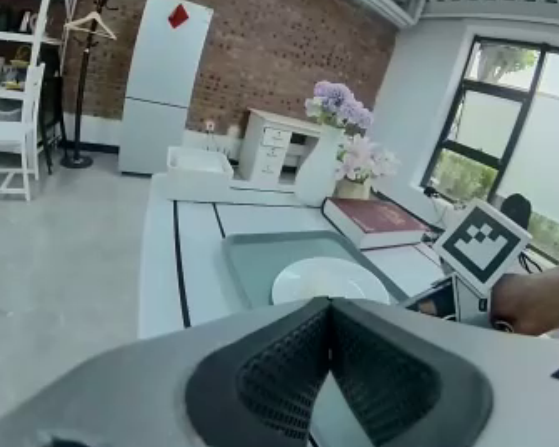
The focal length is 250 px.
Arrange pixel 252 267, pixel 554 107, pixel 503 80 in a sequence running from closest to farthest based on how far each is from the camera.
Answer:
pixel 252 267, pixel 554 107, pixel 503 80

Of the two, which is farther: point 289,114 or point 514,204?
point 289,114

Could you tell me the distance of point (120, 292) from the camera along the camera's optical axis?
116.4 cm

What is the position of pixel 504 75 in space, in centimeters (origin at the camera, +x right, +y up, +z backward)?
(255.6, 163.2, -185.7)

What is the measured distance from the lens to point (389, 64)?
9.927 ft

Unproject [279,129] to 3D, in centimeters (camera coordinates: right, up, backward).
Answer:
(-1.8, 94.0, -242.1)

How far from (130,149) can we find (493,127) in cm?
372.9

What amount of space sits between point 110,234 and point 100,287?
0.436 m

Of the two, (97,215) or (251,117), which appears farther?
(251,117)

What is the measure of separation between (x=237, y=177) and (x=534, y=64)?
3636mm

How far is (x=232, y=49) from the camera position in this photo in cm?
228.8

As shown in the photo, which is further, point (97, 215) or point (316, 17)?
point (316, 17)

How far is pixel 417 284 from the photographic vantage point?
42.9cm

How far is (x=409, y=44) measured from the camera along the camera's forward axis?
2680 mm

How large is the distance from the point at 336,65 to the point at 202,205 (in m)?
3.149

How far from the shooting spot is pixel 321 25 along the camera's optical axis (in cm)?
242.9

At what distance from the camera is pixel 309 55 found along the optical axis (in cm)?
259.7

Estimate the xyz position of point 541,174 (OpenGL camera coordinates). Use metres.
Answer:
(2.666, 0.396, -1.725)

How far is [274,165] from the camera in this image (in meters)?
2.625

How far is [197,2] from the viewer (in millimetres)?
1906

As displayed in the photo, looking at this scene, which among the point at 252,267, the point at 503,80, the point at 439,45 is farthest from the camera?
the point at 439,45

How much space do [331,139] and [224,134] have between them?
2480 millimetres

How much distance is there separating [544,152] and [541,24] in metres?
1.417
